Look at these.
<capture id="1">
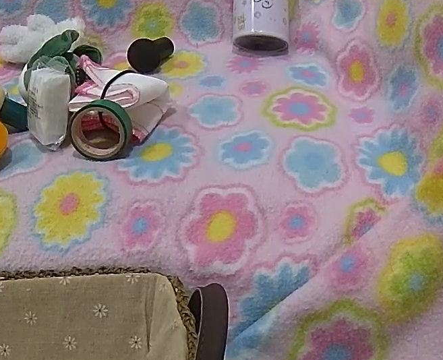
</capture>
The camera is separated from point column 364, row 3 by forty-nine centimetres.
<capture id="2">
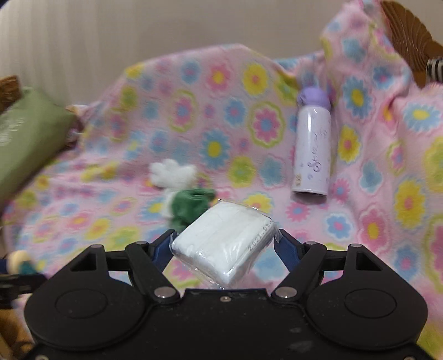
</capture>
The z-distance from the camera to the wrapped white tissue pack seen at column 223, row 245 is eleven centimetres.
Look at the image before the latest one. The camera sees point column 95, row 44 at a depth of fifty-eight centimetres.
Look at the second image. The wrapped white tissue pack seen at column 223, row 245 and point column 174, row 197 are nineteen centimetres apart.
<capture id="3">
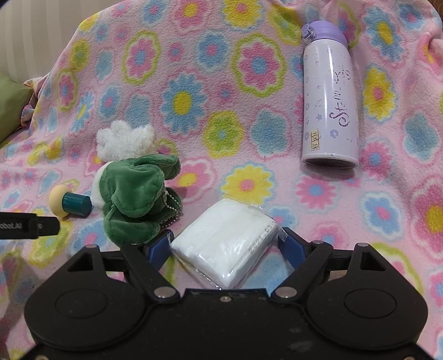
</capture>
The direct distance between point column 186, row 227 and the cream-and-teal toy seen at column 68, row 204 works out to fourteen centimetres.
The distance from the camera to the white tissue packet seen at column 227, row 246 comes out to eleven centimetres.
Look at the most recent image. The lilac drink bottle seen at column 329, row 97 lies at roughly eighteen centimetres from the camera.
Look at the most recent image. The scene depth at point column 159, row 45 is twenty-two centimetres.
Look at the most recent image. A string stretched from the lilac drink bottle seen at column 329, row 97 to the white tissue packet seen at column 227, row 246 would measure seventeen centimetres.
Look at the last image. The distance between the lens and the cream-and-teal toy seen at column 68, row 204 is eighteen centimetres.
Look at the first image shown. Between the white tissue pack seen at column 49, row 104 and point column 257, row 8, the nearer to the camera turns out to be the white tissue pack seen at column 49, row 104.
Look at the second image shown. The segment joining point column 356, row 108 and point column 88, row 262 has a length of thirty-seven centimetres.
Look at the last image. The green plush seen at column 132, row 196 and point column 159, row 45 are twenty-two centimetres apart.
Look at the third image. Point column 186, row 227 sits seventeen centimetres from the camera.
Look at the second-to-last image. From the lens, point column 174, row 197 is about twenty-eight centimetres away.
